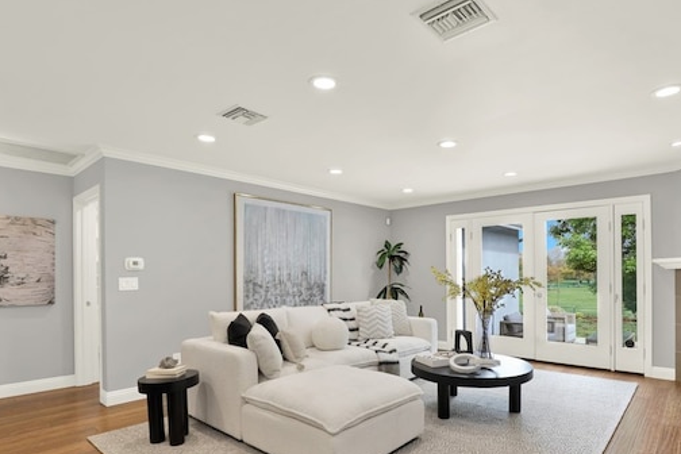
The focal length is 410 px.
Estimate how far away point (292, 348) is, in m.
3.57
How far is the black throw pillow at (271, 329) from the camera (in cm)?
360.1
